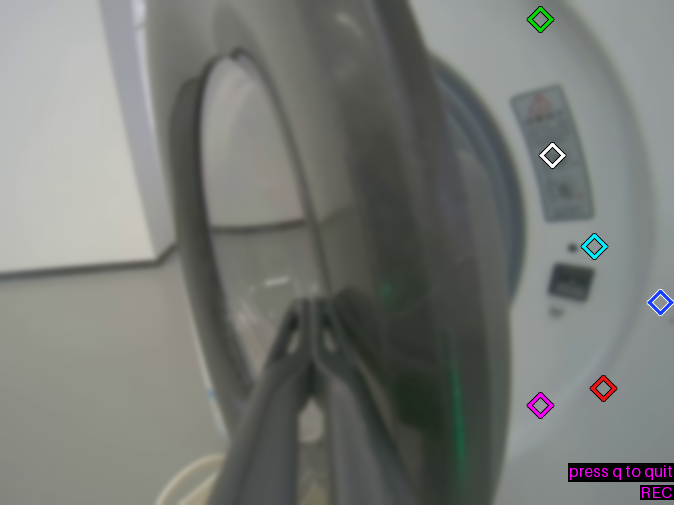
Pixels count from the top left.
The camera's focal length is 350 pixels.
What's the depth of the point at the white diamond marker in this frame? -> 0.189 m or so.
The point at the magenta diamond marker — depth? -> The point at the magenta diamond marker sits about 0.233 m away.
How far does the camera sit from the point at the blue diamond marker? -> Roughly 0.173 m.
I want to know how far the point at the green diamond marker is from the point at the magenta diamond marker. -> roughly 0.221 m
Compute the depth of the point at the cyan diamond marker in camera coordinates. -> Its depth is about 0.191 m.
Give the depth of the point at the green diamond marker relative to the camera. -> Close to 0.170 m.
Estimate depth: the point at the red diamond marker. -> Estimated at 0.203 m.
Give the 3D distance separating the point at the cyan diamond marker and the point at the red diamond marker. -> Estimated: 0.081 m.
